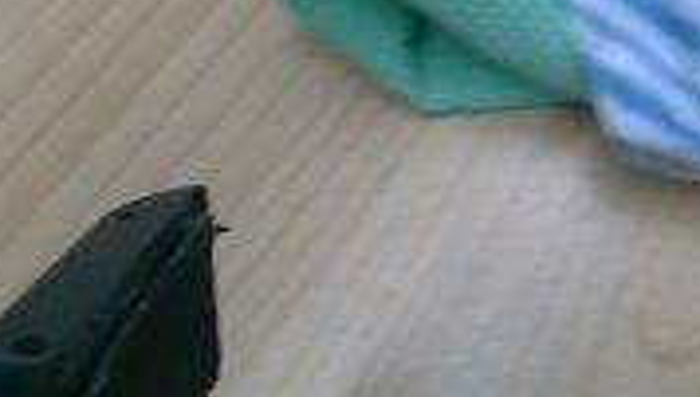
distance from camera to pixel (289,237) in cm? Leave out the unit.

15.8

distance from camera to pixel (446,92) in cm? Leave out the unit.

16.2

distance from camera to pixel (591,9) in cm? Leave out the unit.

15.2

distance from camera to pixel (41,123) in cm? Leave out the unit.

17.8

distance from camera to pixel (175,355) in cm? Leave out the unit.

8.8

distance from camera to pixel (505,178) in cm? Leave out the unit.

15.5

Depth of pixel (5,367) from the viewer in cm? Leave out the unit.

6.6

